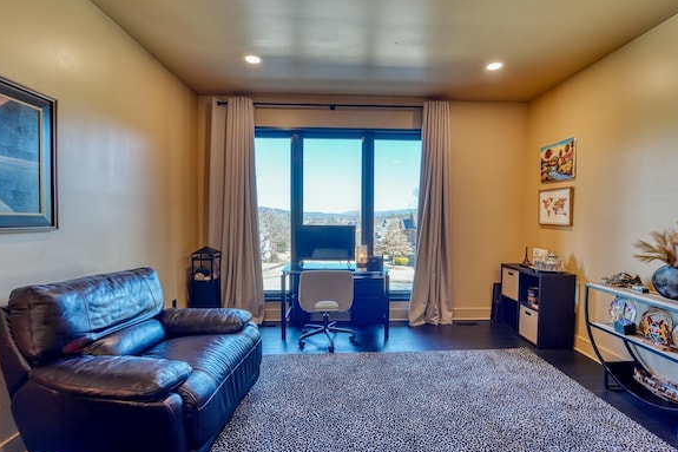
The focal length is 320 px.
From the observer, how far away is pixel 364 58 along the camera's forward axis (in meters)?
3.06

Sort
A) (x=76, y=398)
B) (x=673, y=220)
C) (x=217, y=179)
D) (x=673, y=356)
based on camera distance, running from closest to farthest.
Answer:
(x=76, y=398) < (x=673, y=356) < (x=673, y=220) < (x=217, y=179)

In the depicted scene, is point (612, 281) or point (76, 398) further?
point (612, 281)

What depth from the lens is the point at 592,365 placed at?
9.36 ft

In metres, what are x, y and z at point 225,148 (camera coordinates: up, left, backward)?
(0.95, 1.38, -3.95)

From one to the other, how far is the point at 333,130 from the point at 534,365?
3.39 m

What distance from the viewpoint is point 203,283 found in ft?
12.2

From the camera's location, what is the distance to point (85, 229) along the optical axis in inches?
91.1

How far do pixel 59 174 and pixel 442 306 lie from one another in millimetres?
3923

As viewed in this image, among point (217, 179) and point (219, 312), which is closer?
point (219, 312)

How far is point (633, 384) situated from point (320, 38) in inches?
144

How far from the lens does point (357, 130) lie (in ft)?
13.6

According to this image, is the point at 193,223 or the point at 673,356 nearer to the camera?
the point at 673,356

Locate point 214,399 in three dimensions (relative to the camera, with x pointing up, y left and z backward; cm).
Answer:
(-96, 69, -177)

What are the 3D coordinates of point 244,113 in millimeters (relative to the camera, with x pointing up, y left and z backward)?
(1363, 1142, -3913)

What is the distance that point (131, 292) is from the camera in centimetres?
228

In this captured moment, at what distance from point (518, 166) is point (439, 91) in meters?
1.47

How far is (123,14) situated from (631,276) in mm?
4449

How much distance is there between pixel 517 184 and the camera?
13.6 ft

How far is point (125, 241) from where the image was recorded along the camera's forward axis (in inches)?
108

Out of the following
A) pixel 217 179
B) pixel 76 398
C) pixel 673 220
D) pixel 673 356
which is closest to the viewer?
pixel 76 398

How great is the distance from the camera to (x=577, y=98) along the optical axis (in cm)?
326

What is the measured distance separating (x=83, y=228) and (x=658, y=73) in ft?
14.6
